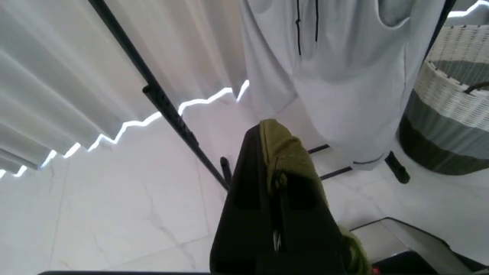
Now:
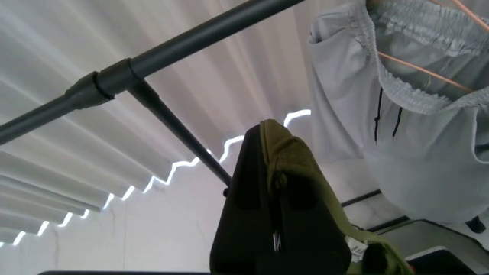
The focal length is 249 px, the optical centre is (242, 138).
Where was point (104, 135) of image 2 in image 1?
[44, 74]
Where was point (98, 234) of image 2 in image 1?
[32, 191]
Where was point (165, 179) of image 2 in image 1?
[113, 138]
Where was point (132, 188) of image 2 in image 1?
[77, 145]
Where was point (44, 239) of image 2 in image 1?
out of view
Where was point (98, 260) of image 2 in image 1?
[27, 217]
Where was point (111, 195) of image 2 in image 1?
[53, 151]
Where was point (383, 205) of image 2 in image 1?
[325, 165]
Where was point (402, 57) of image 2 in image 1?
out of view
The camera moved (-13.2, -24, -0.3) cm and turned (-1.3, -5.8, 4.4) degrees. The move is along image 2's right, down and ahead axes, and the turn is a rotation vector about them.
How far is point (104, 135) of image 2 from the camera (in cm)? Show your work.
Same point in image 1: (44, 74)
Lens distortion: small
Corrected for the turn = (44, 74) rotated by (1.3, 5.8, -4.4) degrees = (77, 86)
Disparity in y = 86 - 135 = -49 px
Pixels from centre = 86 - 138 = -52 px
Depth = (focal length × move down - pixels from centre × move ahead) / disparity = (249 × (-24) - (-52) × (-0.3)) / (-49) = (-5976 - 15.6) / (-49) = -5991.6 / (-49) = 122.3 cm
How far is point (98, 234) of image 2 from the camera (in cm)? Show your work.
Same point in image 1: (32, 191)
Lens distortion: small
Corrected for the turn = (32, 191) rotated by (1.3, 5.8, -4.4) degrees = (77, 195)
Disparity in y = 195 - 234 = -39 px
Pixels from centre = 195 - 138 = 57 px
Depth = (focal length × move down - pixels from centre × move ahead) / disparity = (249 × (-24) - 57 × (-0.3)) / (-39) = (-5976 - (-17.1)) / (-39) = -5958.9 / (-39) = 152.8 cm
